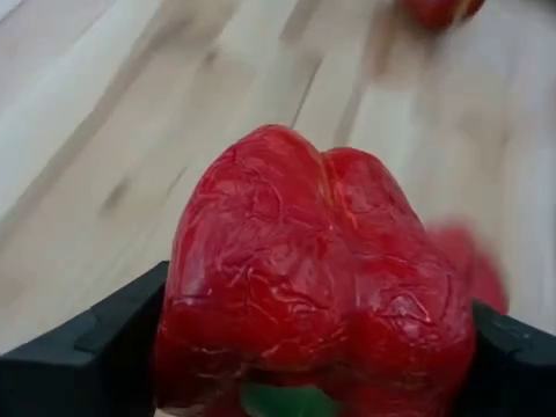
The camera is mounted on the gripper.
Q: Quick one: depth of the spot at pixel x=138, y=320, in cm? Tell me briefly.
A: Approximately 7.1 cm.
Q: Out of the spot at pixel x=351, y=131 and the spot at pixel x=249, y=183, which is closer in? Tell me briefly.
A: Should be the spot at pixel x=249, y=183.
Q: Is the spot at pixel x=39, y=175 nearer to the camera than the spot at pixel x=262, y=271, or the other way round? Tell me briefly.
A: The closer one is the spot at pixel x=262, y=271.
Q: Tell me how far into the scene the spot at pixel x=188, y=194 sits, measured from the camera. Answer in cm. Tell me briefly.
A: Maybe 24.1 cm.
Q: Estimate the true distance between the spot at pixel x=138, y=320 and the spot at pixel x=351, y=131. Answer in cm. Tell me briefly.
A: approx 26.4 cm
Q: How far does the camera sit from the spot at pixel x=53, y=79, in cm? Tell me briefly.
A: It's about 25.0 cm away.
